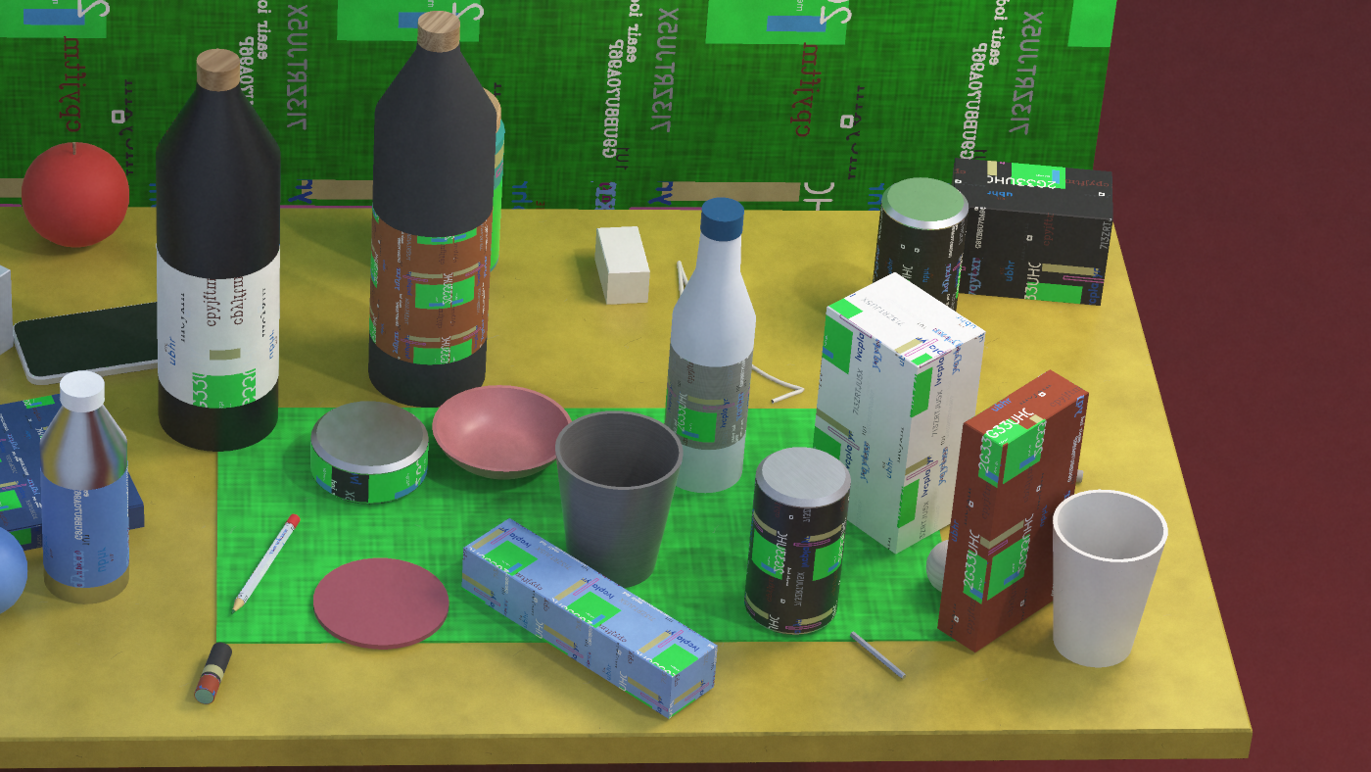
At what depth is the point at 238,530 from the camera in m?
3.181

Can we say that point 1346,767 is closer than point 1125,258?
Yes

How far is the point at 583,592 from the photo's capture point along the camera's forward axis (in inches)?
121.61

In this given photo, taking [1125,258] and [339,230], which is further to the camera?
[1125,258]

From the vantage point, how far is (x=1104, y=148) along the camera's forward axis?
480.7cm

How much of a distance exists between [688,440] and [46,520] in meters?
0.470

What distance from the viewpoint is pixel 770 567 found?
3093 millimetres

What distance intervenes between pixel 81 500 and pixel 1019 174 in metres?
0.824

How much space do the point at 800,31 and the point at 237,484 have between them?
665mm

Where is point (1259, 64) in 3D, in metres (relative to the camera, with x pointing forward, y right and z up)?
(4.961, 0.640, 0.358)

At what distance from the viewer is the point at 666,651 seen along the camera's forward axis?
119.82 inches

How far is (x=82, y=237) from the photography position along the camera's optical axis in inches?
134.44

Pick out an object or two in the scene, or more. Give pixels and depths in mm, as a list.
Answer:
- battery (212, 673): 3037 mm
- bottle (217, 265): 3151 mm

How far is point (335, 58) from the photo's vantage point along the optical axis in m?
3.576

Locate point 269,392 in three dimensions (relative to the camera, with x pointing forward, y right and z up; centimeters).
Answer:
(324.9, -30.3, -0.5)

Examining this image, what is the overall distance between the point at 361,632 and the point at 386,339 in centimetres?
28.3

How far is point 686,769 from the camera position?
396.8cm

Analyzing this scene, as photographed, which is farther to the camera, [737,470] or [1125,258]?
[1125,258]
